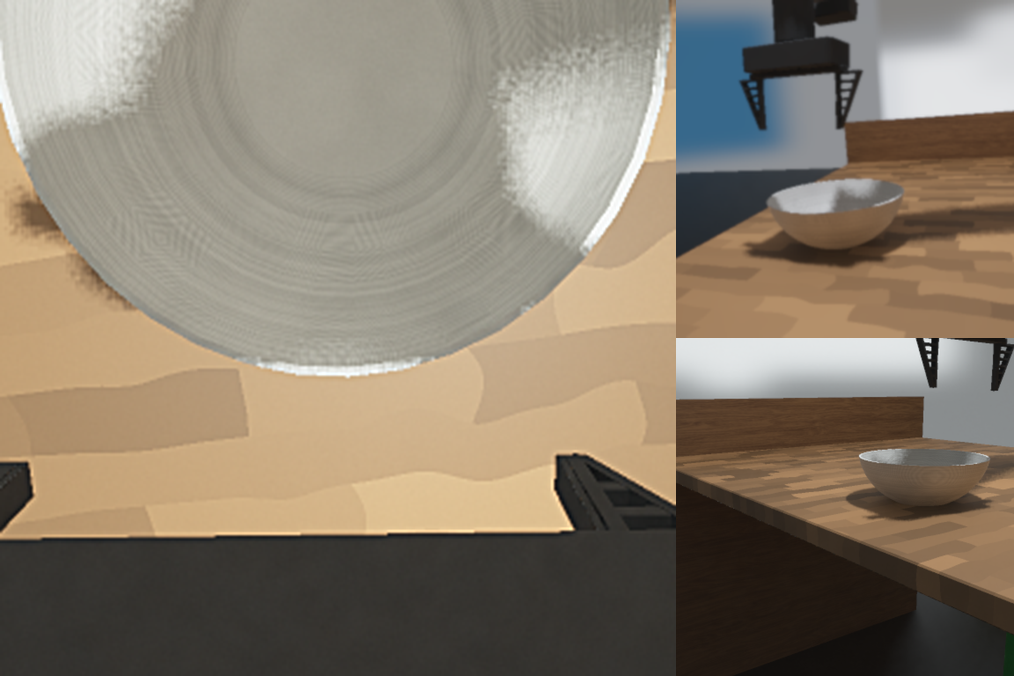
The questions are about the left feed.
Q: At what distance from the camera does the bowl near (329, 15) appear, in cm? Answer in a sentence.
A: The depth of the bowl near (329, 15) is 26.9 centimeters.
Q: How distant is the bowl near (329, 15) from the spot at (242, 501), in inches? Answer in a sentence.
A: A string stretched from the spot at (242, 501) to the bowl near (329, 15) would measure 8.0 inches.
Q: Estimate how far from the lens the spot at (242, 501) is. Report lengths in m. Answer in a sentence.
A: In this image, the depth of the spot at (242, 501) is roughly 0.338 meters.
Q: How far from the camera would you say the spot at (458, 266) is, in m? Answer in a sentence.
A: The spot at (458, 266) has a depth from the camera of 0.263 meters.
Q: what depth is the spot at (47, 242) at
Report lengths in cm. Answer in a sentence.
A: The spot at (47, 242) lies at roughly 30.9 centimeters from the camera.
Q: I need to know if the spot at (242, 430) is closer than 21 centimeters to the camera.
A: No
